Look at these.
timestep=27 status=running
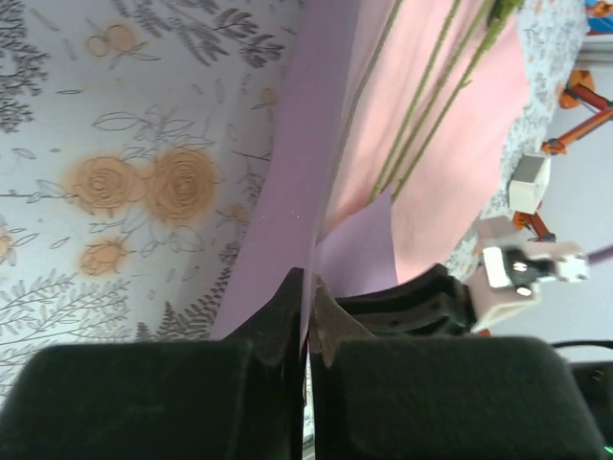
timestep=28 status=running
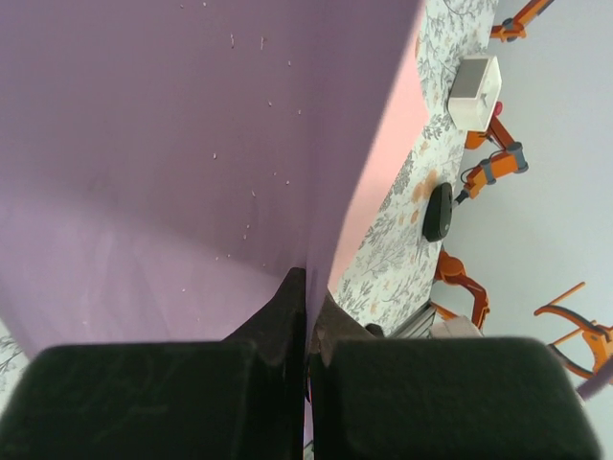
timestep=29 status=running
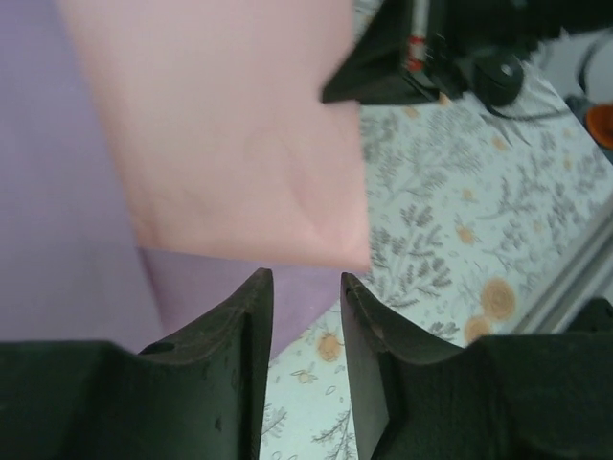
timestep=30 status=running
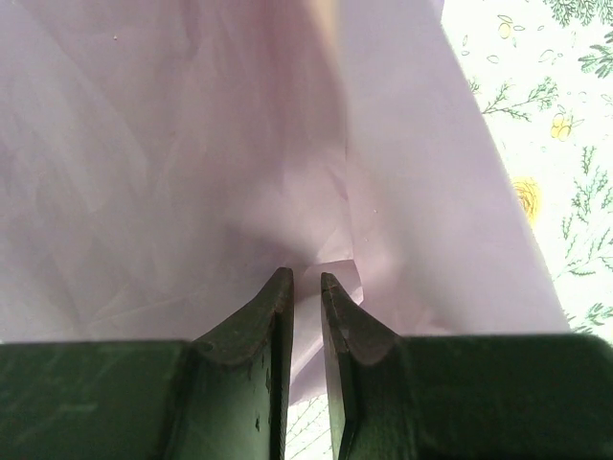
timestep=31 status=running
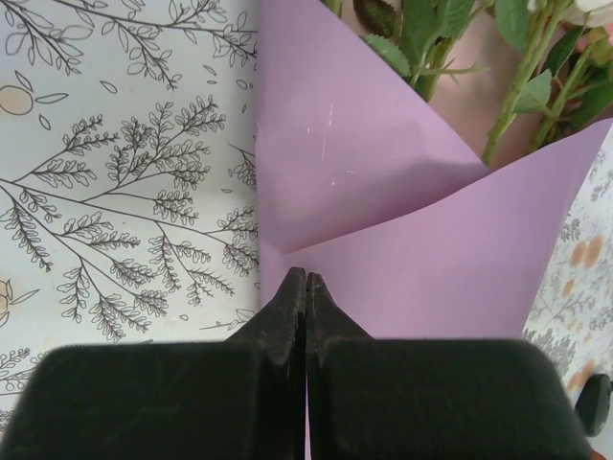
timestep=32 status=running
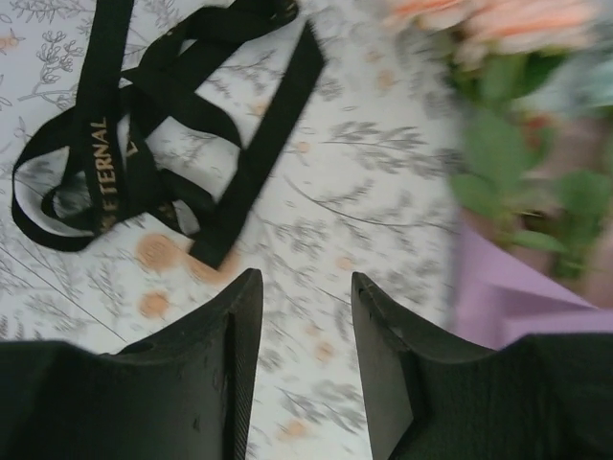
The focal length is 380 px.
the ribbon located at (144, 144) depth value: 252 mm.
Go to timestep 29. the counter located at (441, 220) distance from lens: 350 mm.
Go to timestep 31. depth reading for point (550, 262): 362 mm.
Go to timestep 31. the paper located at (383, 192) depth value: 218 mm.
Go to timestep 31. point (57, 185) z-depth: 130 mm.
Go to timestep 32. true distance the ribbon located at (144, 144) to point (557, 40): 266 mm.
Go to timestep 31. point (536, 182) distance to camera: 291 mm.
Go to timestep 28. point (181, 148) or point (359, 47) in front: Point (181, 148).
